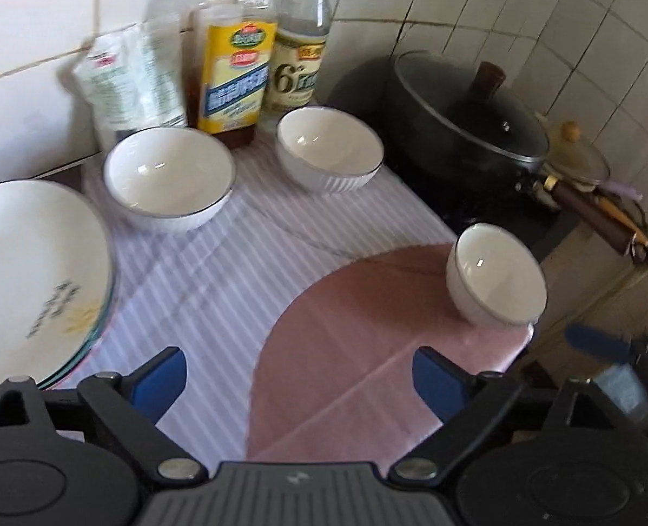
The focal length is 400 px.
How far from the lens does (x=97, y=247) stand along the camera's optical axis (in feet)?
0.92

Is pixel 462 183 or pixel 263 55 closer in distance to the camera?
pixel 263 55

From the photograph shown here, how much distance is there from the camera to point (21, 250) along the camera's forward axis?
0.945ft

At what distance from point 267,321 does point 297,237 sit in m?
0.10

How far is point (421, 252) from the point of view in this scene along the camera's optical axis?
1.455 feet

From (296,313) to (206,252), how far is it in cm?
9.9

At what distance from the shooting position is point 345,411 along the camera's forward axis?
316mm

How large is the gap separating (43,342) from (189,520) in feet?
0.90

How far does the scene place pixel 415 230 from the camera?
1.512 feet

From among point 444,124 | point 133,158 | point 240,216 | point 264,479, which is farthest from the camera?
point 444,124

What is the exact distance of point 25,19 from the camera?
22.6 centimetres

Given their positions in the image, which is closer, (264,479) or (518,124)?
(264,479)

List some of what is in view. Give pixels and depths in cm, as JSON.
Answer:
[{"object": "smaller white bowl", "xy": [496, 281], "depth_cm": 41.8}, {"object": "white bag", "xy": [134, 81], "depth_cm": 33.5}]

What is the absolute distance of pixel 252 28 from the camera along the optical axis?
1.093 feet

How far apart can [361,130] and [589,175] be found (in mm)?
453

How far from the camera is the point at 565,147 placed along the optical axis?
636 mm

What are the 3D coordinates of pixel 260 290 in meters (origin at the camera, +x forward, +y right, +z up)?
(0.357, -0.056, -0.024)

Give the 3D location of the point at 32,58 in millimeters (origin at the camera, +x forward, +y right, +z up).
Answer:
(261, -258, 187)
